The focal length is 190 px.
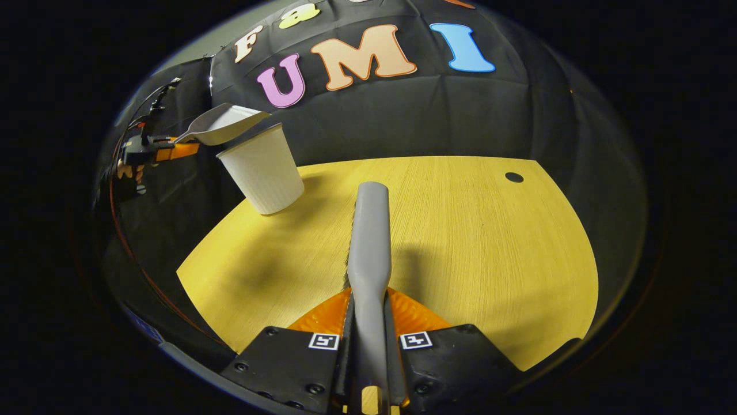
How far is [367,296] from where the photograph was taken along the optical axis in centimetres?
10.1

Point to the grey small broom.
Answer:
[371, 230]

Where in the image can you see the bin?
(265,169)

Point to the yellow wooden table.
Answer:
(460, 230)

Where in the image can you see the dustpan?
(221, 127)

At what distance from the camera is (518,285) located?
0.162m

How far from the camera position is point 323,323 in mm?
83
